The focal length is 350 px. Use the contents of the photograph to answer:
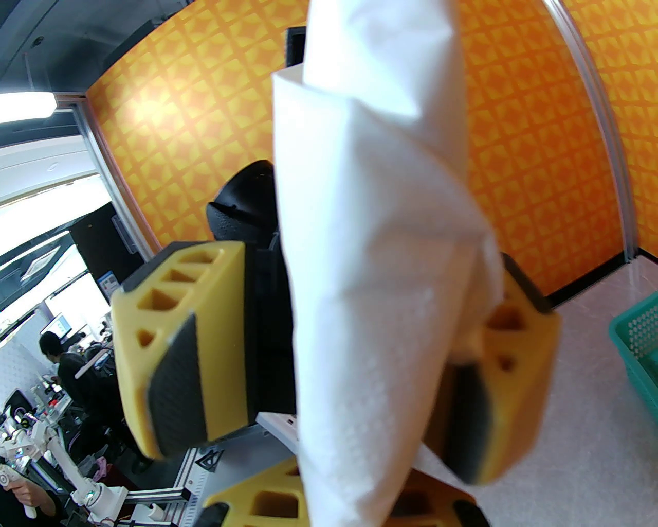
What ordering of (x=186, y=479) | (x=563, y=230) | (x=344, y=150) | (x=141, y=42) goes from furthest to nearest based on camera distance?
(x=186, y=479) > (x=563, y=230) > (x=141, y=42) > (x=344, y=150)

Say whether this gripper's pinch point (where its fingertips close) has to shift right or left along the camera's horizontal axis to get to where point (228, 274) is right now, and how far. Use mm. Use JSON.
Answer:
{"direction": "left", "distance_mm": 28}

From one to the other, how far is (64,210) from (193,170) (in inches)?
156.51

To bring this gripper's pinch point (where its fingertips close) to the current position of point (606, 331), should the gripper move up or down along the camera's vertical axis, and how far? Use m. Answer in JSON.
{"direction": "down", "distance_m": 0.041}

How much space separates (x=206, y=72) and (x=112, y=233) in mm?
435

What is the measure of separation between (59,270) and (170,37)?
3.87 m

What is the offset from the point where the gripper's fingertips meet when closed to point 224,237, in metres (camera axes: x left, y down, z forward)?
(0.066, -0.076, 0.104)

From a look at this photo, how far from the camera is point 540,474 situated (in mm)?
355

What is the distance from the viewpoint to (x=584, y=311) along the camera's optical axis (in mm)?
560

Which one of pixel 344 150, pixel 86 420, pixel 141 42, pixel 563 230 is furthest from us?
pixel 86 420

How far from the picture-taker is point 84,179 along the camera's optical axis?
323.4 centimetres

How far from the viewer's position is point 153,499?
0.64m

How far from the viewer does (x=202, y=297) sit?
71 mm

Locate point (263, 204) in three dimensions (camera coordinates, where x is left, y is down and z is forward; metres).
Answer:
(0.039, -0.045, 0.191)

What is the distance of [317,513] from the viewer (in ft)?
0.19

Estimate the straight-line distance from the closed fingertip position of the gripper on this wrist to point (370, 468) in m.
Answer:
0.04

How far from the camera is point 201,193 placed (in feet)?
2.00

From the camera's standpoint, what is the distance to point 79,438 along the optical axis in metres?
1.87

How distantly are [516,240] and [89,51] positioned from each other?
3365 millimetres

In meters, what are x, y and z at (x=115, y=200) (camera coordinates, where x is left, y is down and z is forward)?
(0.444, -0.169, 0.581)

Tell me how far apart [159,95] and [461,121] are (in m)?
0.69

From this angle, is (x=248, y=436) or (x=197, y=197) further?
(x=248, y=436)

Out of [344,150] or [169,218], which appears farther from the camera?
[169,218]

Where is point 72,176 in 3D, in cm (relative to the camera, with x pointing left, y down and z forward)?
(301.7, -123.1, 291.0)

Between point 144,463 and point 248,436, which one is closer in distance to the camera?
point 248,436

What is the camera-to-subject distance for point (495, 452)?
0.157 ft

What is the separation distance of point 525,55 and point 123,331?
0.76 m
